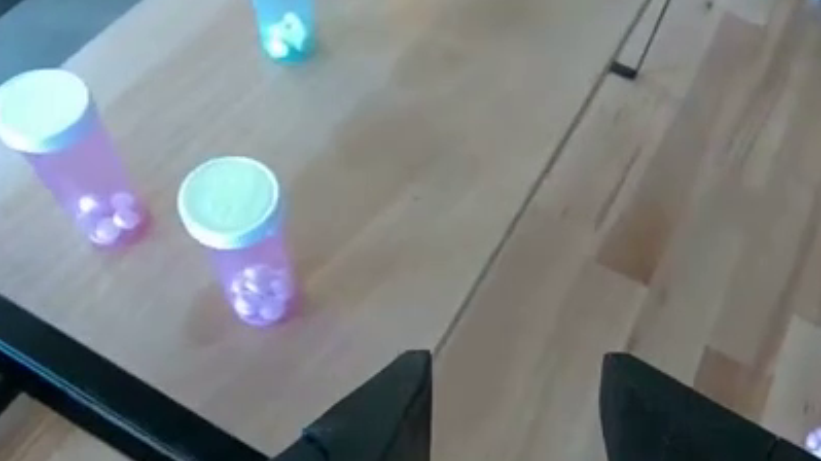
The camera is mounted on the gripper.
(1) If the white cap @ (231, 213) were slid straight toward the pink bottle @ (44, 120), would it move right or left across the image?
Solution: left
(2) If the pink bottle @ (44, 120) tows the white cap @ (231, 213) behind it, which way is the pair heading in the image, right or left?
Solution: left
